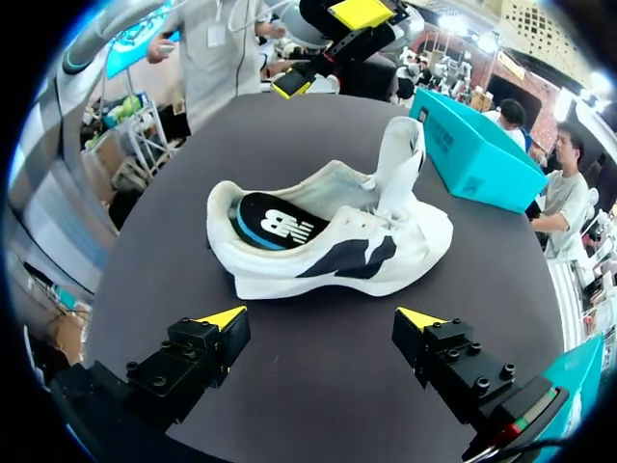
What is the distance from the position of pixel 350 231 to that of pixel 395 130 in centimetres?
9.2

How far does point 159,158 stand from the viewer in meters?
1.46

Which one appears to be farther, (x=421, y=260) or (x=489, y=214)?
(x=489, y=214)

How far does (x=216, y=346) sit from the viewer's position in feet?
0.22

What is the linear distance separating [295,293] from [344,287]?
5.7cm

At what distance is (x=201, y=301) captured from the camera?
20.3 centimetres

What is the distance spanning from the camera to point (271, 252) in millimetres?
158

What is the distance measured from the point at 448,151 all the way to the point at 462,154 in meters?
0.05

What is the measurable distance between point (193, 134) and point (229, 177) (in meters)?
0.30

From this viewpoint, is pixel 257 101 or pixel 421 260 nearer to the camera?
pixel 421 260

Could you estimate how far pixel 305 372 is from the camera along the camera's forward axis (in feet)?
0.56

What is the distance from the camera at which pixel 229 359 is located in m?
0.08

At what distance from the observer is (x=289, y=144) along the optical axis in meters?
0.40

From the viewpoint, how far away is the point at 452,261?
0.26 m

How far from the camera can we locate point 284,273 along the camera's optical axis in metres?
0.17

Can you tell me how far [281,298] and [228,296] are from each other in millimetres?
65

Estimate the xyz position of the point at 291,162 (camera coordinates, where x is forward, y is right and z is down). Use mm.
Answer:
(362, -57, -141)

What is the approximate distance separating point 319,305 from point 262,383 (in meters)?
0.11

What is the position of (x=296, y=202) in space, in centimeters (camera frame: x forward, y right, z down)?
(19.8, -2.5, -3.5)

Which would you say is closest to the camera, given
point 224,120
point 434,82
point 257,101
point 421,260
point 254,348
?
point 254,348

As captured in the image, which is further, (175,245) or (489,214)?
(489,214)

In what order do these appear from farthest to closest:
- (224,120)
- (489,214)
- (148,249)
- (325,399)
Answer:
(224,120) > (489,214) > (148,249) > (325,399)

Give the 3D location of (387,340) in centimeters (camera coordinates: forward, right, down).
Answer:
(19.6, 7.2, 11.3)
